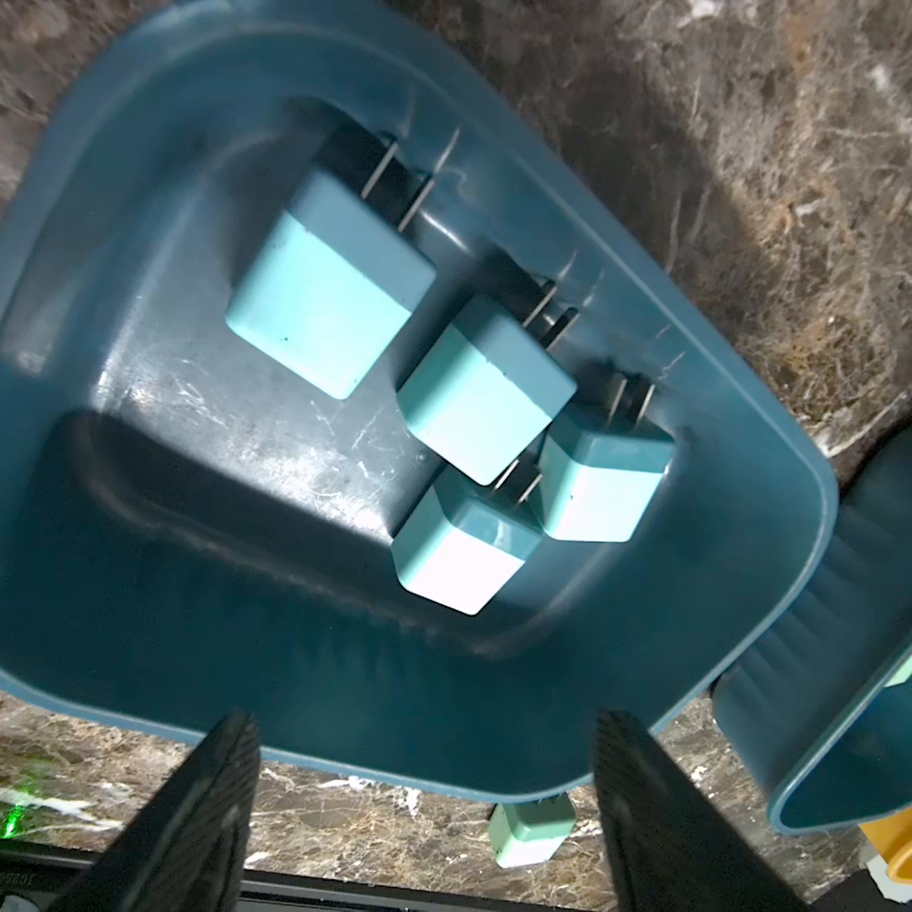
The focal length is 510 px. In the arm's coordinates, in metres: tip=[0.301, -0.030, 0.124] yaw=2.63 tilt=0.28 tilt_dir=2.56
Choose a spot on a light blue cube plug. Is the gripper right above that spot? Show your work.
Light blue cube plug: pixel (331, 289)
Spot straight below the gripper: (341, 454)
Offset right in the picture ≈ -0.002 m
Offset up in the picture ≈ 0.061 m
Picture right, in the arm's axes = (cos(yaw), sin(yaw)) = (cos(2.63), sin(2.63)) = (-0.872, 0.490)
Picture up, in the arm's axes = (-sin(yaw), cos(yaw)) = (-0.490, -0.872)
Move = offset right * picture right + offset up * picture up = -0.002 * (-0.872, 0.490) + 0.061 * (-0.490, -0.872) = (-0.028, -0.054) m
Goal = tip + move = (0.301, -0.030) + (-0.028, -0.054) = (0.273, -0.084) m
Length of the move = sqrt((-0.028)^2 + (-0.054)^2) = 0.061 m
Lined up (within 0.02 m)? 0.061 >= 0.02, so no
